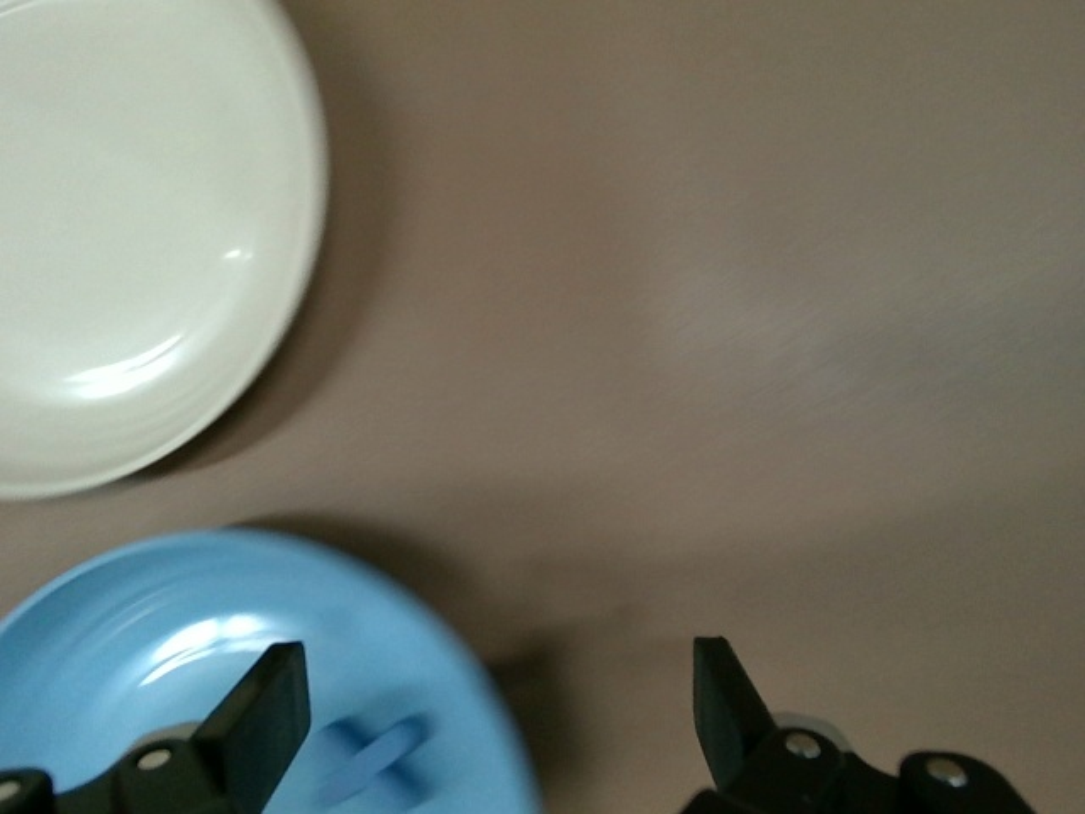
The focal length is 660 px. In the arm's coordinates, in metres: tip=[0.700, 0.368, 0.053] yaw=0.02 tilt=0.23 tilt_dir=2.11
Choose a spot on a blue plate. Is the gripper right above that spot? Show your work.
Blue plate: at (129, 645)
Where the gripper would land: (530, 602)
Offset right in the picture ≈ -0.136 m
Offset up in the picture ≈ -0.014 m
Picture right, in the arm's axes = (cos(yaw), sin(yaw)) = (cos(0.02), sin(0.02)) = (1.000, 0.020)
Picture up, in the arm's axes = (-sin(yaw), cos(yaw)) = (-0.020, 1.000)
Move = offset right * picture right + offset up * picture up = -0.136 * (1.000, 0.020) + (-0.014) * (-0.020, 1.000) = (-0.136, -0.017) m
Goal = tip + move = (0.700, 0.368) + (-0.136, -0.017) = (0.564, 0.351) m
Length of the move = sqrt((-0.136)^2 + (-0.017)^2) = 0.137 m
Lined up (within 0.02 m)? 0.137 >= 0.02, so no
